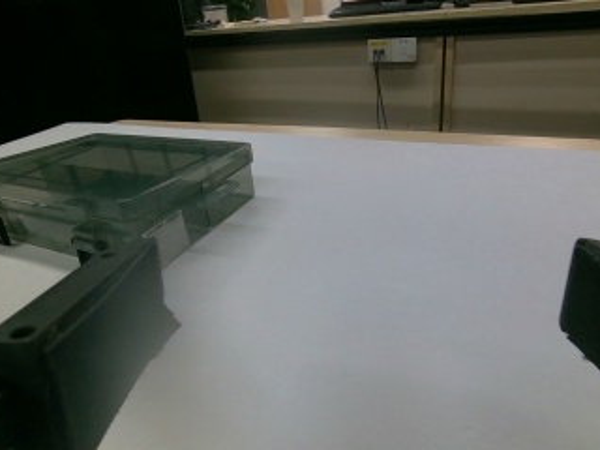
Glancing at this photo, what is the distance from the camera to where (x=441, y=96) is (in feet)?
4.83

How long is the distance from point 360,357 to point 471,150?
0.28m

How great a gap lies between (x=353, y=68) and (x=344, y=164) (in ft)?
4.13

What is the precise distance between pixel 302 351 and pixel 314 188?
0.627 ft

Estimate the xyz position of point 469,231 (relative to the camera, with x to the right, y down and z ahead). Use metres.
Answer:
(0.116, 0.004, 0.272)

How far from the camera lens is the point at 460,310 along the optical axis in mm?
209

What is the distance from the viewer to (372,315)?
0.21 metres

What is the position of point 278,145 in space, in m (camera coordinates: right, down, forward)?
(-0.024, -0.093, 0.478)

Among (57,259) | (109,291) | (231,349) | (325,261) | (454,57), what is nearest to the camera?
(109,291)

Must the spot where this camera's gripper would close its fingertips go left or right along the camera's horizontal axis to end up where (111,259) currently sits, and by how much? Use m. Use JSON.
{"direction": "left", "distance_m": 0.052}

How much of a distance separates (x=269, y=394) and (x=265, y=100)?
168.0 cm

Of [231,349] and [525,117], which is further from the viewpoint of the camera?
[525,117]

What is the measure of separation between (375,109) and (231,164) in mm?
1369

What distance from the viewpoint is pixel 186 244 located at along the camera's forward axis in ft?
0.96

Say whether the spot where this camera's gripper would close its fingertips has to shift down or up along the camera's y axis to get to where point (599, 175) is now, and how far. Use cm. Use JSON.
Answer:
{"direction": "up", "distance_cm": 4.7}

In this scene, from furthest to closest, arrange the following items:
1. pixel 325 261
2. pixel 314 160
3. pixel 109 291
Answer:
pixel 314 160, pixel 325 261, pixel 109 291

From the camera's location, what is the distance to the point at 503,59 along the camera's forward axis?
4.383ft

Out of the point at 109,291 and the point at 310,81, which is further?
the point at 310,81

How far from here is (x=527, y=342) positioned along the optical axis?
185 mm

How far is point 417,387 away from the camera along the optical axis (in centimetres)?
17.3

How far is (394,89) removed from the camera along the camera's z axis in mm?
1521

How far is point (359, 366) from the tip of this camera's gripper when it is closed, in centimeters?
9.7

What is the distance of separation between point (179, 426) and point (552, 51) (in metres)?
1.54

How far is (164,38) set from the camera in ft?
4.42

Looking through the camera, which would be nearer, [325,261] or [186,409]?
[186,409]

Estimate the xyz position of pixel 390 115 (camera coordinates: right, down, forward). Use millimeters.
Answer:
(358, -430, 1578)

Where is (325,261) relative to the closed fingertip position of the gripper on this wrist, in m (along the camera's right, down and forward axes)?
(0.001, 0.017, 0.151)
